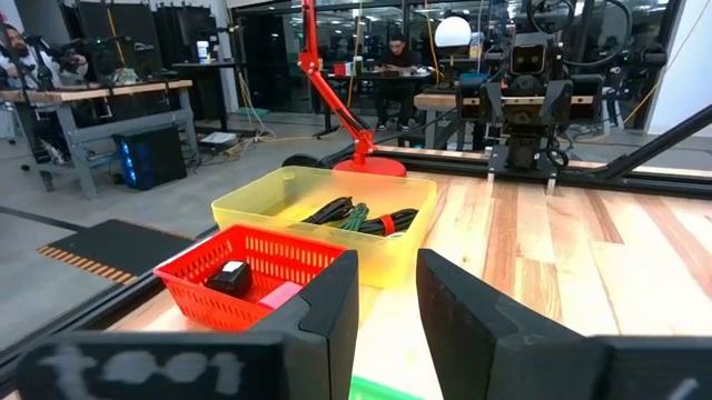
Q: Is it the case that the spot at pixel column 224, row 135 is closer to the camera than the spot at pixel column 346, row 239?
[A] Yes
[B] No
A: [B] No
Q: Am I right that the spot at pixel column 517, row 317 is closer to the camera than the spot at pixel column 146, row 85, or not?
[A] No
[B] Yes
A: [B] Yes
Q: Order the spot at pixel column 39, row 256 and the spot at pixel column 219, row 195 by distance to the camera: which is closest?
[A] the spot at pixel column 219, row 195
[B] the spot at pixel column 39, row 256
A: [B] the spot at pixel column 39, row 256
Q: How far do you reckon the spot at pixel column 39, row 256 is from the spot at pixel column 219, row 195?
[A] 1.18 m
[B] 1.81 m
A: [A] 1.18 m
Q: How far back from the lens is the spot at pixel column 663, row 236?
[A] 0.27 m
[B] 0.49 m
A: [B] 0.49 m
